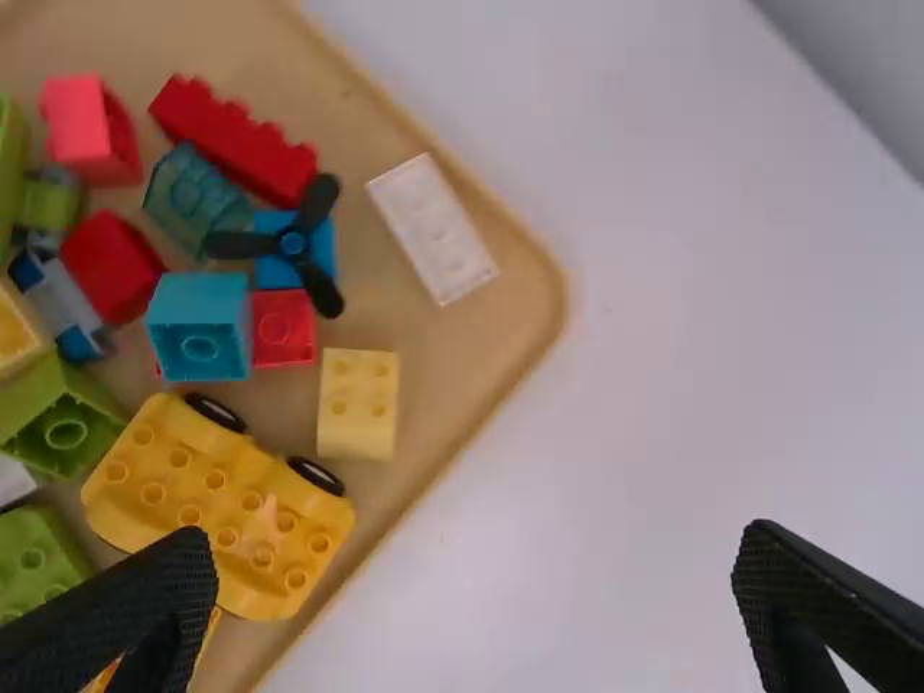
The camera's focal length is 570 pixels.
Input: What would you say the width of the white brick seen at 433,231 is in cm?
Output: Approx. 3.3 cm
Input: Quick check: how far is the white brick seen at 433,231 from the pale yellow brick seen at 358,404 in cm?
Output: Approx. 8.4 cm
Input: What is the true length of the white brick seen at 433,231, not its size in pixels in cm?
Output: Approx. 6.4 cm
